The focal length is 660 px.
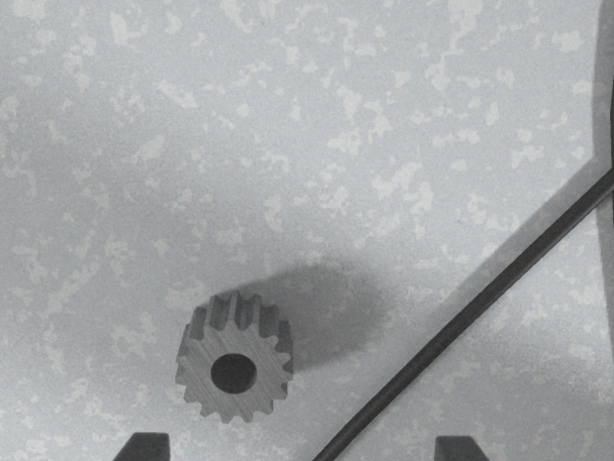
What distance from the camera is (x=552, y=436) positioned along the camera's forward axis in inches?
8.82

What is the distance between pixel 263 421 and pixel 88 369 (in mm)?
59

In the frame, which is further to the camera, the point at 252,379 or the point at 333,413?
the point at 333,413

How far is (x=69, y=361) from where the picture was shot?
0.683ft

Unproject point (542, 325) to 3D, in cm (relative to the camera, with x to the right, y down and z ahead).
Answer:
(7.4, 3.0, 21.0)

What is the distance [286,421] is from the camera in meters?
0.218

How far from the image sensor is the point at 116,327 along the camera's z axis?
0.672 ft

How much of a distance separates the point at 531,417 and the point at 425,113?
0.109 m

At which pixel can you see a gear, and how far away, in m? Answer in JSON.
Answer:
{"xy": [233, 375], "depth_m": 0.201}

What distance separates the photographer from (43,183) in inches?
7.42

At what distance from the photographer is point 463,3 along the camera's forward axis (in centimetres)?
17.6

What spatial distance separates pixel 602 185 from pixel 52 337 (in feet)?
0.560

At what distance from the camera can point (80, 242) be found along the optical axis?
0.195 m

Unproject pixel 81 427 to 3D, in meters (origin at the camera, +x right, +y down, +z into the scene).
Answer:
(-0.074, 0.065, 0.217)

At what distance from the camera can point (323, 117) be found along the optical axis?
0.185 meters
